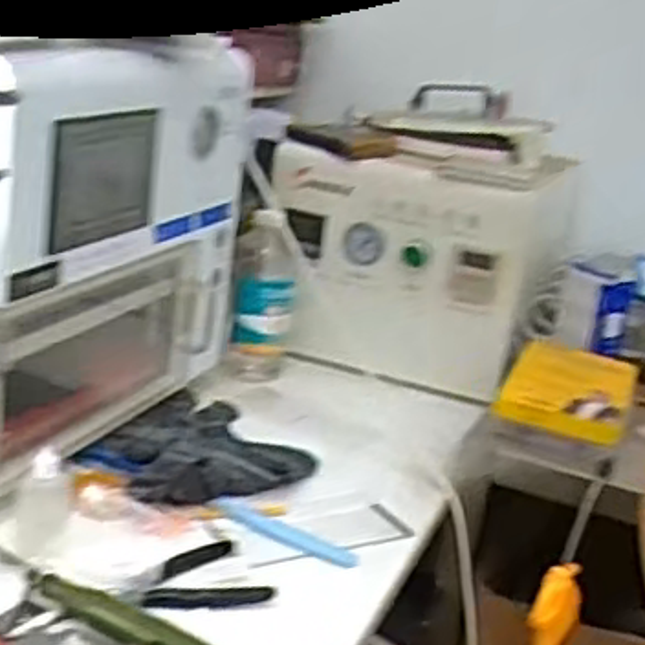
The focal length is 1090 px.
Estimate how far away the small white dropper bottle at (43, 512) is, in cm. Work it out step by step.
Opposite edges: (61, 457), (17, 553)
Real span ≈ 7.1 cm
Span in pixels = sqrt((61 - 17)^2 + (553 - 457)^2) = 106 px
Depth = focal length * real span / span in pixels = 1090 * 7.1 / 106 = 73.0 cm
